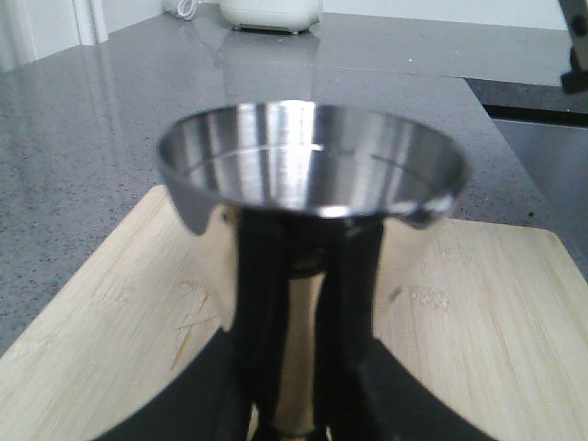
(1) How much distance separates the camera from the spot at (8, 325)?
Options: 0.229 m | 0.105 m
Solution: 0.229 m
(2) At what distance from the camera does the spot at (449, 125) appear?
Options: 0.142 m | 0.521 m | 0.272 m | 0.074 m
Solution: 0.521 m
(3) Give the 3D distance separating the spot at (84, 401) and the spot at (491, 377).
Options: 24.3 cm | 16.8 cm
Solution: 16.8 cm
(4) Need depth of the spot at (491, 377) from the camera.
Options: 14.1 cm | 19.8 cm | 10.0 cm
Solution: 19.8 cm
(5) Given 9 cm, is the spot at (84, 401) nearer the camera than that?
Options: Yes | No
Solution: No
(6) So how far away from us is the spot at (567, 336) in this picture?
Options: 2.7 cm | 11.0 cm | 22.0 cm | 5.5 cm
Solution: 22.0 cm
